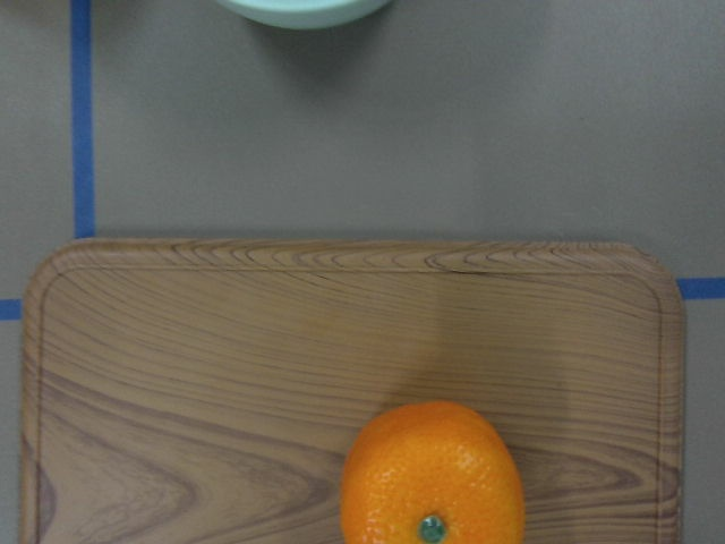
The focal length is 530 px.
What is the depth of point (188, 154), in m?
0.254
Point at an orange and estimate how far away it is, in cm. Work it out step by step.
Position in the image: (432, 476)
Endpoints: (343, 472), (517, 472)
Size in the image = 517 − 343 = 174 px
True size ≈ 6.5 cm
Distance = focal length × true size / size in the image = 530 × 6.5 / 174 = 19.8 cm
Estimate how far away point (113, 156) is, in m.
0.254
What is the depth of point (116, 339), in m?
0.239
